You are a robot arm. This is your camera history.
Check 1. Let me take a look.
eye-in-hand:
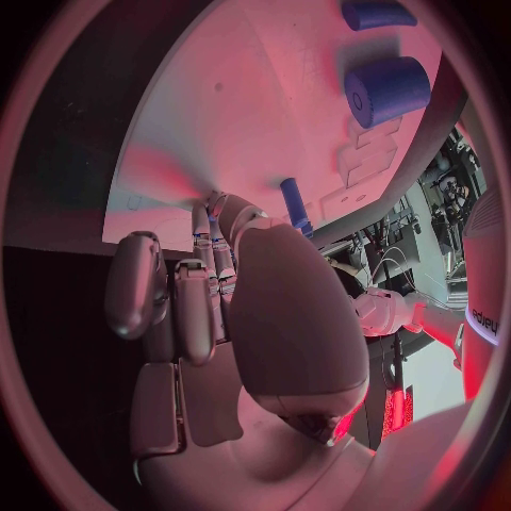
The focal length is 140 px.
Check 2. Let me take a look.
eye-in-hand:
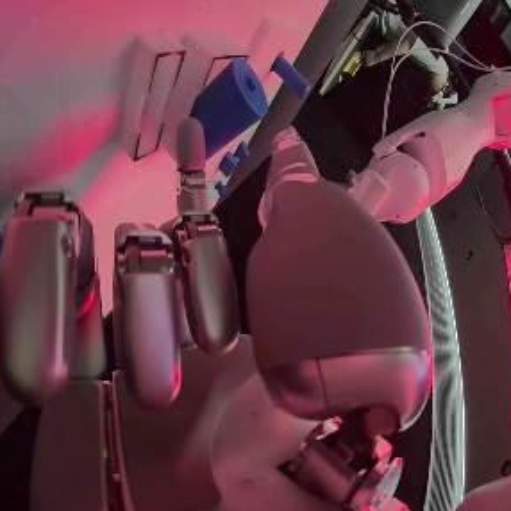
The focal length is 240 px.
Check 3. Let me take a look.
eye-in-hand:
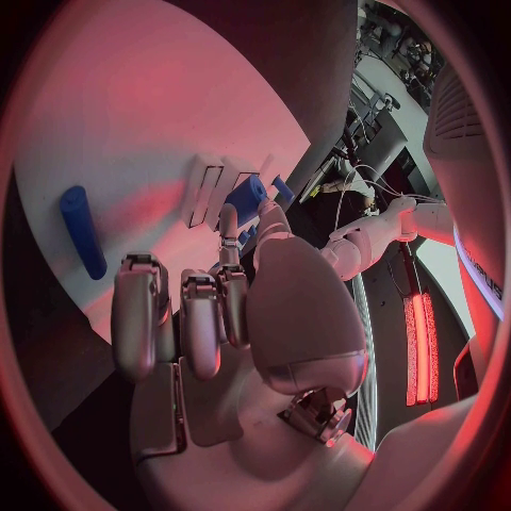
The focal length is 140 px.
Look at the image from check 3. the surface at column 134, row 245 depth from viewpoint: 3.8 inches
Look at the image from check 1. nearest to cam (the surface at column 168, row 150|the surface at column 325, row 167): the surface at column 168, row 150
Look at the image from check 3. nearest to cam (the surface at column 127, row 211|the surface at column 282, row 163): the surface at column 127, row 211
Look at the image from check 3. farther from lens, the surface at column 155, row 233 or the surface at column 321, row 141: the surface at column 321, row 141
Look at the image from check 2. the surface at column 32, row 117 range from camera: 2.3 inches
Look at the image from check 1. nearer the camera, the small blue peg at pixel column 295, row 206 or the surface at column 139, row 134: the surface at column 139, row 134
